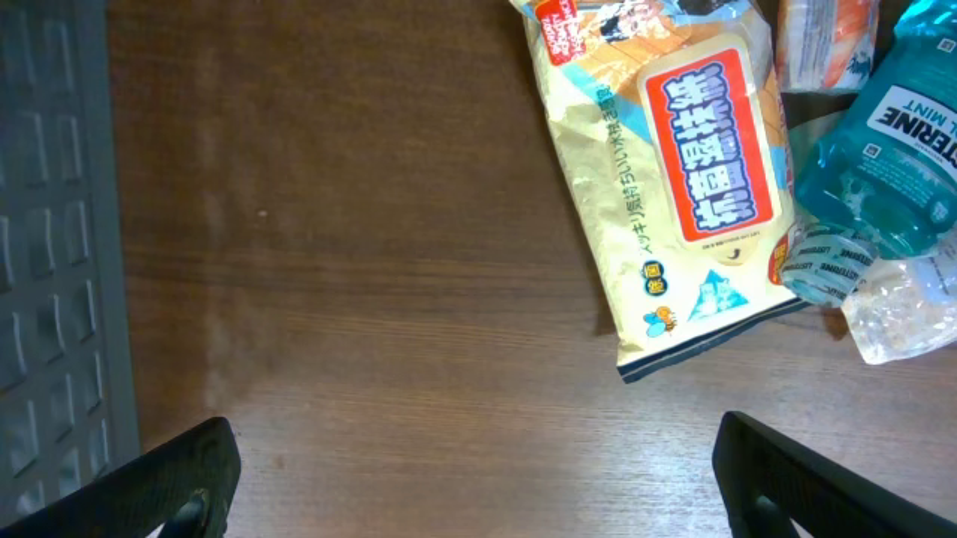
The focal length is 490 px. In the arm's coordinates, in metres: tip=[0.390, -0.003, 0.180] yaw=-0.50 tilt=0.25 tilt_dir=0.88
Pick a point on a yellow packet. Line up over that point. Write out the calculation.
Yellow packet: at (655, 73)
Going straight down, the gripper lands at: (461, 259)
Gap right in the picture ≈ 0.094 m
Gap up in the picture ≈ 0.098 m
Picture right, in the arm's axes = (cos(yaw), sin(yaw)) = (cos(-0.50), sin(-0.50)) = (0.878, -0.479)
Picture up, in the arm's axes = (-sin(yaw), cos(yaw)) = (0.479, 0.878)
Move = gap right × picture right + gap up × picture up = 0.094 × (0.878, -0.479) + 0.098 × (0.479, 0.878) = (0.129, 0.041) m
Target = tip + move = (0.390, -0.003) + (0.129, 0.041) = (0.519, 0.038) m
Length of the move = √(0.129² + 0.041²) = 0.135 m
Already lined up (within 0.02 m)? 0.135 ≥ 0.02, so no
